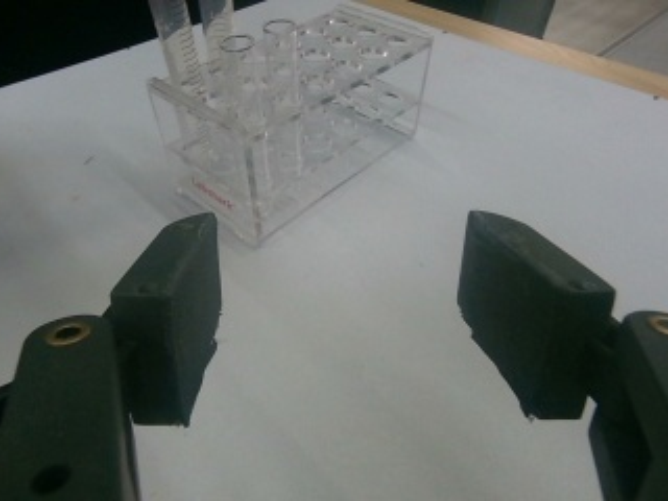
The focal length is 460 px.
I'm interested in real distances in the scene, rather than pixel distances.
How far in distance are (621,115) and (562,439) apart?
0.28 meters

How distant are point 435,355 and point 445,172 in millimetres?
141

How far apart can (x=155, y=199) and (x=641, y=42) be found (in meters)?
2.61

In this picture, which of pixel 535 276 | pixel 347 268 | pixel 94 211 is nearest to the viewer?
pixel 535 276

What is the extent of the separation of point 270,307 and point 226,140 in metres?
0.08

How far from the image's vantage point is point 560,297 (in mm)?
75

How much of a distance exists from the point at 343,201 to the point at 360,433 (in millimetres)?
143

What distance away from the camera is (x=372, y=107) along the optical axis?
0.995 feet

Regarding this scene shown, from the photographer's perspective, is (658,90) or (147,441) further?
(658,90)

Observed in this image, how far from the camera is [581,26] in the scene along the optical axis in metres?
2.30

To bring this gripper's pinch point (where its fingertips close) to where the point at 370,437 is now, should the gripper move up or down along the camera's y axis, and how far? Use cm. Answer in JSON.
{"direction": "down", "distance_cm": 6.8}

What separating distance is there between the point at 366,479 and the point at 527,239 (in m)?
0.12

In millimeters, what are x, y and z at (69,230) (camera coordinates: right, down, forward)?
(-155, -12, 258)

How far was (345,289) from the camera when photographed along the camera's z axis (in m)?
0.23

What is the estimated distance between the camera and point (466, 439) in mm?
183

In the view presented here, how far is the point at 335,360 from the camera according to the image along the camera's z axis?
0.20m

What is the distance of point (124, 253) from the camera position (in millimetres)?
246

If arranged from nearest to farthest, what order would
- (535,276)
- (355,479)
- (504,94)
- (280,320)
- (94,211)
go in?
(535,276) < (355,479) < (280,320) < (94,211) < (504,94)

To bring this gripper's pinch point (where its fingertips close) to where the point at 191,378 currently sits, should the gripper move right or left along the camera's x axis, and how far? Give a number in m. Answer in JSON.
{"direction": "left", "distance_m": 0.028}

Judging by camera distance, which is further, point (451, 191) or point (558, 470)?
point (451, 191)

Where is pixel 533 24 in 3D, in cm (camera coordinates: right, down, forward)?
(75.9, -86.6, 176.8)

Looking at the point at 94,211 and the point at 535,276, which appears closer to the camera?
the point at 535,276

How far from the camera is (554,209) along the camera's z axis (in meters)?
0.28

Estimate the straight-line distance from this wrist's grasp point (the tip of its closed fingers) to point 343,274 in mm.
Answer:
128

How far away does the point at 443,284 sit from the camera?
0.24 meters

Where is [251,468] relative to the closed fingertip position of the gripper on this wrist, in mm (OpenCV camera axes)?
(-34, 77, 59)

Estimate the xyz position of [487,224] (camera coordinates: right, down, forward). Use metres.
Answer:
(0.032, -0.005, 0.096)
